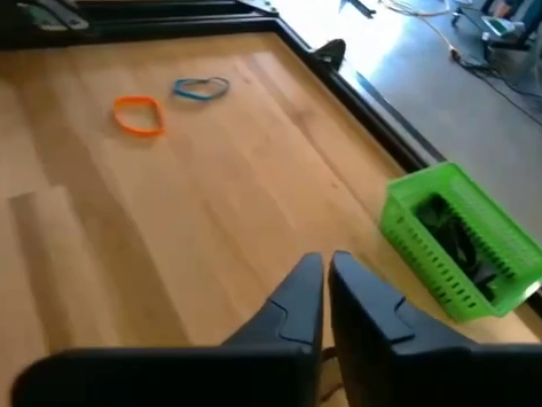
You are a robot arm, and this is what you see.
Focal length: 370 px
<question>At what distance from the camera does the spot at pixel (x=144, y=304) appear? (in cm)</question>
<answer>Approximately 29.8 cm.</answer>
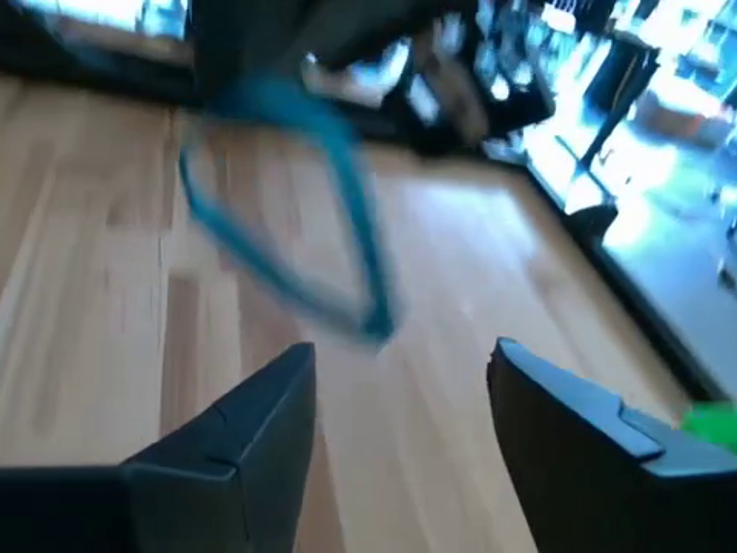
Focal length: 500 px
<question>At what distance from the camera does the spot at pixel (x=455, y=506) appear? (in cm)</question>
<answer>Approximately 27.5 cm.</answer>
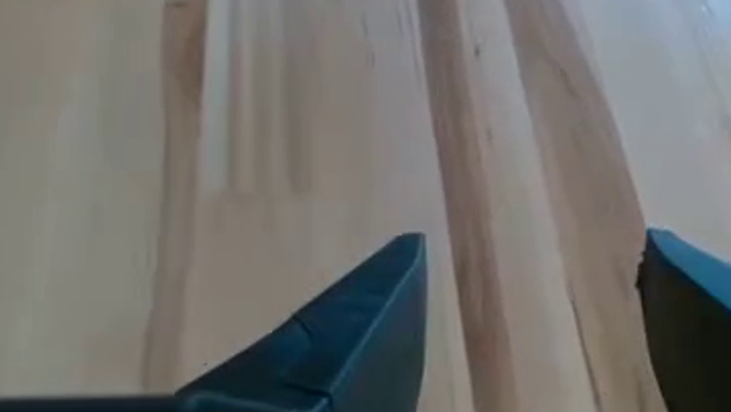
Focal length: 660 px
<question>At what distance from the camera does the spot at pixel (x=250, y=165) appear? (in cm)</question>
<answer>Approximately 24.2 cm.</answer>
